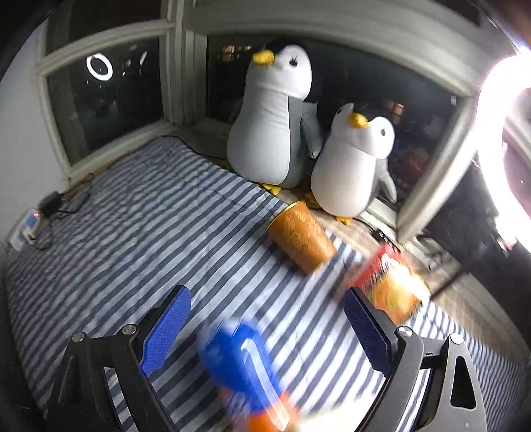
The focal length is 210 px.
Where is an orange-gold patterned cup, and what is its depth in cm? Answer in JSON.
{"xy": [294, 230], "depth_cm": 26.7}
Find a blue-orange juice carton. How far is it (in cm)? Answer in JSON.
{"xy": [231, 347], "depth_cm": 16.4}
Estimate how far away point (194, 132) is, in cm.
56.2
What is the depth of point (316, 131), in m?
0.319
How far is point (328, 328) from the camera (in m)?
0.244
